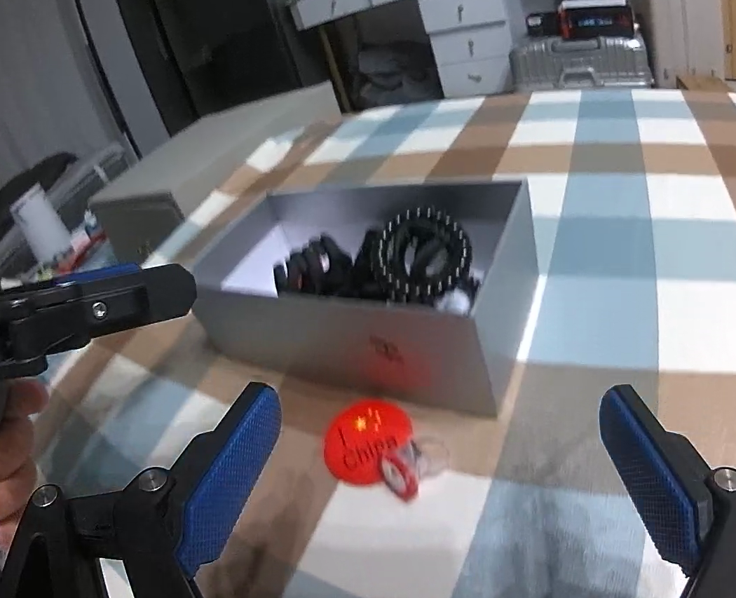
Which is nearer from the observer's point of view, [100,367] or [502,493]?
[502,493]

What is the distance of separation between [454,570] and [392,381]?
0.09m

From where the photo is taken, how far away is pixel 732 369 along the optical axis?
140 mm

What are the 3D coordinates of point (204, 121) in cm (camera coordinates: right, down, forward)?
(-37.9, -38.1, 86.1)

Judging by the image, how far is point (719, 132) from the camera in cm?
27.9

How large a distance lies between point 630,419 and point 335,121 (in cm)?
60.2

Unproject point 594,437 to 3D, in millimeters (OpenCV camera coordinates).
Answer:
(89, 58, 152)

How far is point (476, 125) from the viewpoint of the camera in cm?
44.1

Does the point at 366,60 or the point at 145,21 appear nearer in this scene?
the point at 366,60

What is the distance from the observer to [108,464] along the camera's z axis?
0.23 meters

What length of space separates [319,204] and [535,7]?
6.247ft

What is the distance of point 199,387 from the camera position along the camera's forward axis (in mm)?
263

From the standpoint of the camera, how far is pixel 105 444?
0.25 meters

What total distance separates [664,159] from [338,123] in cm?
44.7

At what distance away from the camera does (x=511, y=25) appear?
135.2cm

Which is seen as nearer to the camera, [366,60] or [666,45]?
[666,45]

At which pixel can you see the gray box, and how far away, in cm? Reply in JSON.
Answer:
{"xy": [361, 335], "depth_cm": 17.7}

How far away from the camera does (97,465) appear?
0.778ft
